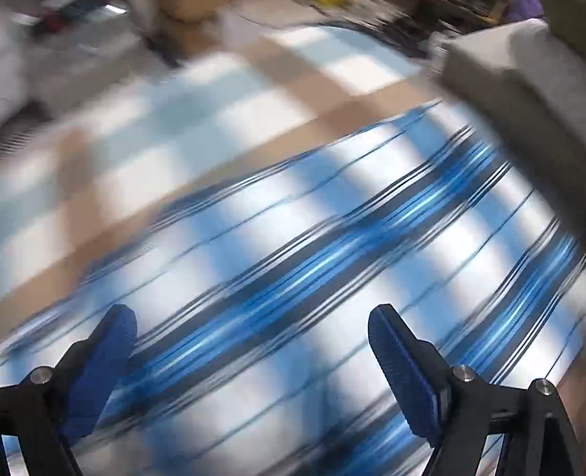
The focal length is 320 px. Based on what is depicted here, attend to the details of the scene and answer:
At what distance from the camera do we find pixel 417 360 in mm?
83

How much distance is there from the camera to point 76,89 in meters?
0.89

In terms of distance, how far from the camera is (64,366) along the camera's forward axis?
6.4 centimetres

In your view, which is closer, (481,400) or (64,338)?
(481,400)

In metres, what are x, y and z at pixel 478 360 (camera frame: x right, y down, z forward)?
(0.166, 0.106, 0.228)

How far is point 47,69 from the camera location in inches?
30.42

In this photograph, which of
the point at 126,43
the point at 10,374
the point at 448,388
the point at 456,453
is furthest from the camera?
the point at 126,43

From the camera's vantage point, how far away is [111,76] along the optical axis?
94.4 centimetres

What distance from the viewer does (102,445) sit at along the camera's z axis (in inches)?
7.36

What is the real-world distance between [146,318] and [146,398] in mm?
70

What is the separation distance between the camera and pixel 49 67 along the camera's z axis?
2.539 feet

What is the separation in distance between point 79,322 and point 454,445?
0.985ft

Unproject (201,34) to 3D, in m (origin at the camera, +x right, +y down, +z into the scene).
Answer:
(-0.326, -0.780, 0.988)

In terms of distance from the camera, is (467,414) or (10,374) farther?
(10,374)

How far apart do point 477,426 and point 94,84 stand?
4.376ft

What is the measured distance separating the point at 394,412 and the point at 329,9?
5.417 ft

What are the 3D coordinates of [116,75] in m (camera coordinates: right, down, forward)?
(-0.660, -0.629, 0.959)

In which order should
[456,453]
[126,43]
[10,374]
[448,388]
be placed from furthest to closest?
1. [126,43]
2. [10,374]
3. [448,388]
4. [456,453]

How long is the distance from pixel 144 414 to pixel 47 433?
8.02 inches

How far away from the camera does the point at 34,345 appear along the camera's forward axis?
222mm

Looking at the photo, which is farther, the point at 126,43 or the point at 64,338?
the point at 126,43

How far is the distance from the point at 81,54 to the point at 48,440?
1.26 m

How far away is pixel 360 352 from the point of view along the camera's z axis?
0.24m
